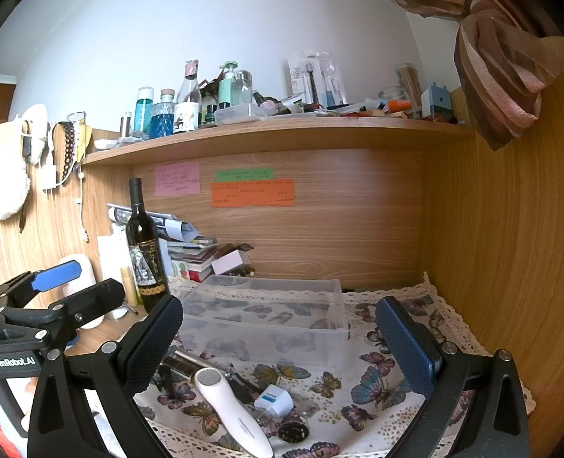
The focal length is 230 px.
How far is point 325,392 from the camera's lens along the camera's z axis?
236 millimetres

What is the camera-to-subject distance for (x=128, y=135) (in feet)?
1.258

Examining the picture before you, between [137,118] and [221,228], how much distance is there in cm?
35.1

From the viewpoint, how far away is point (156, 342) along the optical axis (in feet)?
0.244

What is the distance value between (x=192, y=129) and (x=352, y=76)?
15.74 inches

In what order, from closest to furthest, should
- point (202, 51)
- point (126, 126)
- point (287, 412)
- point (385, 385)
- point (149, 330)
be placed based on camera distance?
point (149, 330), point (287, 412), point (385, 385), point (126, 126), point (202, 51)

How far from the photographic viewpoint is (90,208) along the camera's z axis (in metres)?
0.411

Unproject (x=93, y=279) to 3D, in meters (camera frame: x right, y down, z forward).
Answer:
(-0.393, 0.102, 0.356)

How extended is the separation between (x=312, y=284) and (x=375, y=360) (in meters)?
0.184

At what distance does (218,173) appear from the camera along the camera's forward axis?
1.762 ft

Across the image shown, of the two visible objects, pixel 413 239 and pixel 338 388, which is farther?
pixel 413 239

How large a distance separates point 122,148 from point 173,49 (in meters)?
0.424

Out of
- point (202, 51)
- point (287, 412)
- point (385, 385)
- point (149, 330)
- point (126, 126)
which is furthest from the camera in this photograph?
point (202, 51)

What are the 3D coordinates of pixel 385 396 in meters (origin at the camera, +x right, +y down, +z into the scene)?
(0.131, 0.207, 0.211)

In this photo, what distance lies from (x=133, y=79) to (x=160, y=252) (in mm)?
588

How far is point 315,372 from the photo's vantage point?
272mm

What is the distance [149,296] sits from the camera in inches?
16.22

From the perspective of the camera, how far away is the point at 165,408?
19.2 centimetres

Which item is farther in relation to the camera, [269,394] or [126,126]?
[126,126]

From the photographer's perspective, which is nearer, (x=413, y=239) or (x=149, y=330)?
(x=149, y=330)

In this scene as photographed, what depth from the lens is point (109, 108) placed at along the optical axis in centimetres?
55.1

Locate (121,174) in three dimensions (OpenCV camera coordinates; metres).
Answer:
(-0.439, -0.153, 0.514)

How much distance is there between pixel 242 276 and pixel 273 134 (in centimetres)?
33.0
